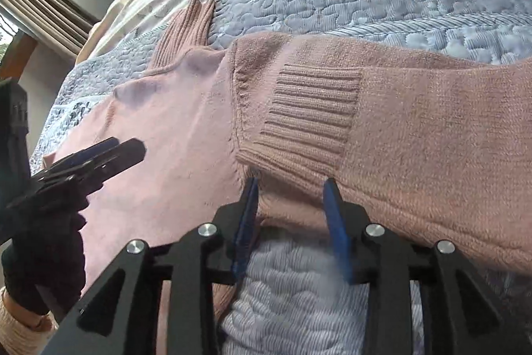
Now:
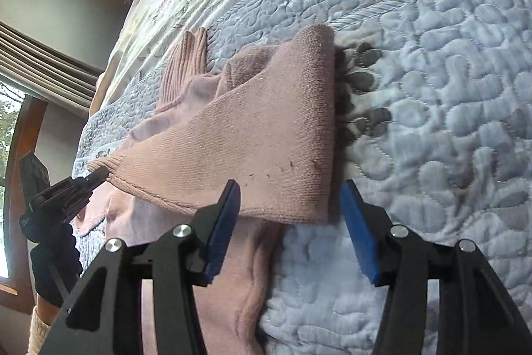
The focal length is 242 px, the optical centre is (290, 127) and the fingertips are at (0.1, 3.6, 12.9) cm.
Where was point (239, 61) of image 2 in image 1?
[247, 42]
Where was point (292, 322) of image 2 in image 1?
[258, 329]
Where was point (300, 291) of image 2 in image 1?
[271, 299]
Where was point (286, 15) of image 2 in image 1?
[305, 6]
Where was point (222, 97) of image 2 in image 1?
[223, 77]
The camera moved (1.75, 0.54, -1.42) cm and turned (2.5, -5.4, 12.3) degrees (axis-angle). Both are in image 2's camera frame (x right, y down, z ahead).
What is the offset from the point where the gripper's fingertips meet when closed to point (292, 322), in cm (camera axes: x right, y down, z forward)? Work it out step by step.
Match in image 1: (258, 329)
Lens distortion: too large to triangulate
Depth by eye ≈ 12.6 cm
Right of the camera ≈ 0.1 cm
Down from the camera ≈ 13.3 cm
From the fingertips = (right, down, depth) − fingertips = (0.1, 13.3, 12.6) − (0.1, 3.6, 12.9) = (0.0, 9.7, -0.3) cm
Would closing now pinch that exact spot? no
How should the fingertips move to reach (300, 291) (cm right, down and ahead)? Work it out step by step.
Match in image 1: (271, 299)
Lens distortion: noticeable, but triangulation still works here
Without the rotation = (271, 299) rotated by (-2.5, 5.4, -12.3) degrees = (333, 314)
Parallax in x = 333 − 300 = 33 px
Pixels from centre = 333 − 290 = 43 px
Depth = (focal length × move right − pixels from centre × move ahead) / parallax = (242 × 1.75 − 43 × (-1.42)) / 33 = (423.5 − (-61.06)) / 33 = 484.56 / 33 = 14.7 cm
Right of the camera ≈ 0.7 cm
Down from the camera ≈ 12.0 cm
From the fingertips = (right, down, depth) − fingertips = (0.7, 12.0, 14.7) − (0.1, 3.6, 12.9) = (0.6, 8.4, 1.8) cm
Would closing now pinch that exact spot? no
